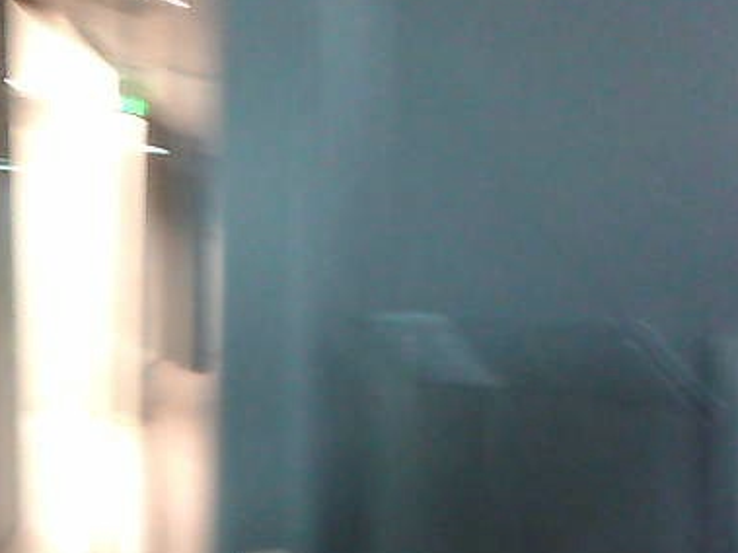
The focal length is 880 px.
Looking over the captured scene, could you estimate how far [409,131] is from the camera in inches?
10.73

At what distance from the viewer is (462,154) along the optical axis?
26.7 cm

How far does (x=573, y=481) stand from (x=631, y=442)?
2.1 cm

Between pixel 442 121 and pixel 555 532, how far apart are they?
127 mm

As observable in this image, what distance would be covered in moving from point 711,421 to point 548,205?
2.94 inches

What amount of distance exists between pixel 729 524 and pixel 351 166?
14.9 cm

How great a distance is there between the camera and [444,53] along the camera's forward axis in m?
0.269

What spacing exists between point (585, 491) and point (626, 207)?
84 mm

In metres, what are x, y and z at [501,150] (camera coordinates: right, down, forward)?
(0.039, -0.037, 0.263)

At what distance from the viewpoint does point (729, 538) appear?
254 mm

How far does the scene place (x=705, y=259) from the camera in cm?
24.7

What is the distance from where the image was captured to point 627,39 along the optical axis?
0.816 ft

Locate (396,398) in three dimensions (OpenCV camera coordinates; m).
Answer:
(0.009, 0.039, 0.282)

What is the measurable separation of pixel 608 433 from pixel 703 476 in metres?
0.027

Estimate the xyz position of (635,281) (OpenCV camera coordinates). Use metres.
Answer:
(0.074, 0.001, 0.253)

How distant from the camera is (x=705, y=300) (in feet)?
0.815

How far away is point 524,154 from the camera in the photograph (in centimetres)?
26.0

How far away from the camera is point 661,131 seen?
247 mm
